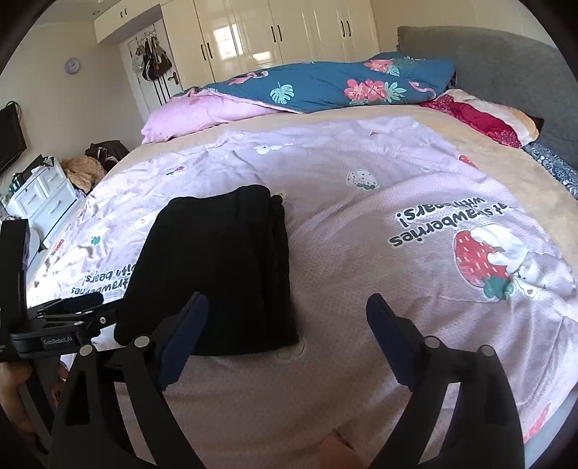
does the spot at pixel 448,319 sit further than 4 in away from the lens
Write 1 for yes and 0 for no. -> 1
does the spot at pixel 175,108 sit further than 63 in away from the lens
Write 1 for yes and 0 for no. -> 0
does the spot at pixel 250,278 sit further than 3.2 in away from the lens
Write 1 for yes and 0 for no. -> 1
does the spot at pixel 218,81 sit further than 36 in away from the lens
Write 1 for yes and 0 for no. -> 1
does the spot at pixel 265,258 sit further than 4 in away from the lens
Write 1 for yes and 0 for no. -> 1
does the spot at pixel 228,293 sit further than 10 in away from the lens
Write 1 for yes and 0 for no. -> 0
